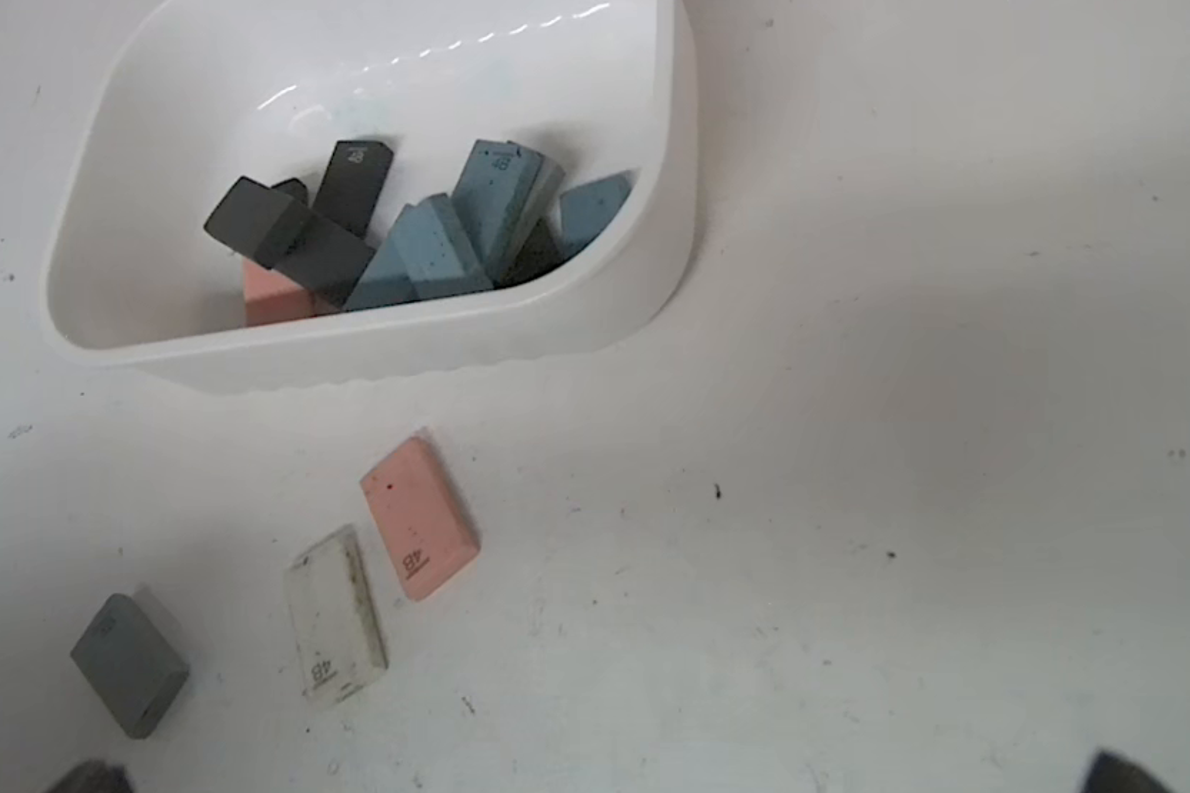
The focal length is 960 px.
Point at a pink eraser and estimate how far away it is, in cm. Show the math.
Pixel: (406, 490)
Opposite edges: (389, 456), (446, 580)
Span in pixels = √((446 - 389)² + (580 - 456)²) = 136 px
Actual span ≈ 4.5 cm
Depth = focal length × actual span / span in pixels = 960 × 4.5 / 136 = 31.8 cm
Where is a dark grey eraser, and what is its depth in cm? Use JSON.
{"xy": [129, 662], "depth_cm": 33.6}
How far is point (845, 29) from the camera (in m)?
0.342
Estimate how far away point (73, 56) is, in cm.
53.3
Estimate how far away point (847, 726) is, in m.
0.250
